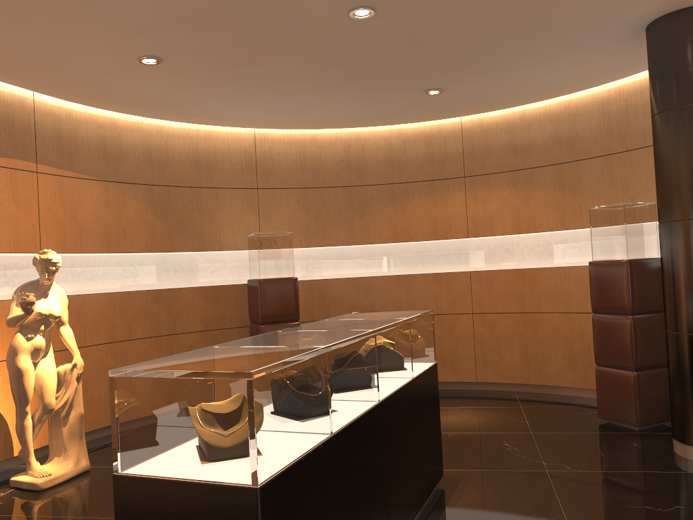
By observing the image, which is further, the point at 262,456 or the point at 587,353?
the point at 587,353

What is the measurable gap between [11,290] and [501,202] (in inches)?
205

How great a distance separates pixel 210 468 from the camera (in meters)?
2.01

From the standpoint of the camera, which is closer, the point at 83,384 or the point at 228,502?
the point at 228,502

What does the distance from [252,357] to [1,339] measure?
3799mm

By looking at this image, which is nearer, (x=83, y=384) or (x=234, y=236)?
(x=83, y=384)

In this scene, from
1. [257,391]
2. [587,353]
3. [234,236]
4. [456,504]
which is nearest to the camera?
[257,391]

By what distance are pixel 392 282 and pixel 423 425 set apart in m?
3.78

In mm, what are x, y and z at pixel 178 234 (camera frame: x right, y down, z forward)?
(-1904, -287, 6794)

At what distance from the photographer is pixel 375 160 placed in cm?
757

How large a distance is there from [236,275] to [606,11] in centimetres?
471

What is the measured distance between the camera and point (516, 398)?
674 cm

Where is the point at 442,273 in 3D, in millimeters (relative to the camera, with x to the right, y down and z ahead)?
(1183, 163, 7412)

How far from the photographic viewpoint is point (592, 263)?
5.58 m

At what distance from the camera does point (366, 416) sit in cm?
288

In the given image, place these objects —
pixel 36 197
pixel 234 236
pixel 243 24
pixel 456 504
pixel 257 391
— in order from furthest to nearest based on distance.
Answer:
pixel 234 236 → pixel 36 197 → pixel 243 24 → pixel 456 504 → pixel 257 391

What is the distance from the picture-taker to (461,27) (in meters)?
4.50

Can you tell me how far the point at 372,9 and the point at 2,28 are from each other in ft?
8.26

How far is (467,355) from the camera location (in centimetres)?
731

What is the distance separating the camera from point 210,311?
6986 millimetres

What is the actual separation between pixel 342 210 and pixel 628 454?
4.25 metres

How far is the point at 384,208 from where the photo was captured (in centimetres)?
756

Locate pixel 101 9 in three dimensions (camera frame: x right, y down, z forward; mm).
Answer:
(-1580, -1619, 3876)
